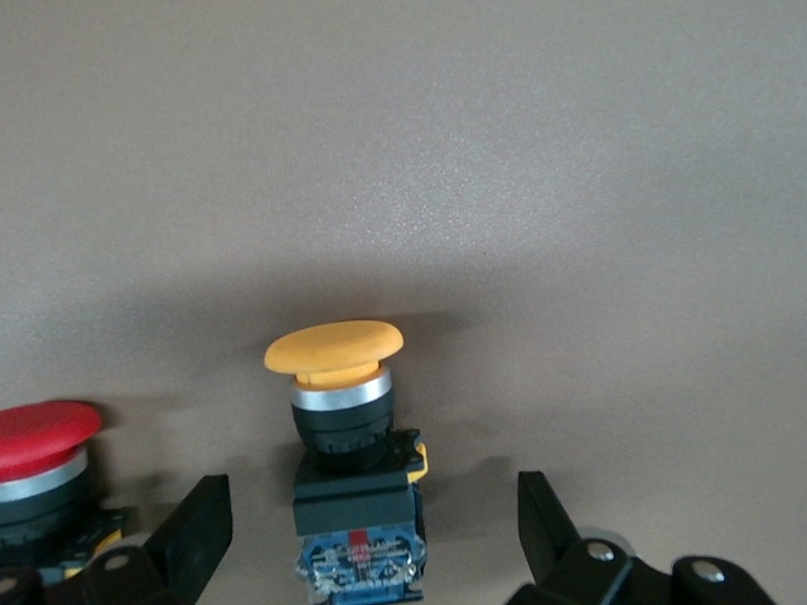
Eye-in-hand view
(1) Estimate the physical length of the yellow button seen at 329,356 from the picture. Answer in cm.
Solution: About 3.9 cm.
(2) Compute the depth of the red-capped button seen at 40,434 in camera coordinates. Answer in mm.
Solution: About 140 mm.
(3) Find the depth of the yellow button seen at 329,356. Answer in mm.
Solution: About 138 mm.
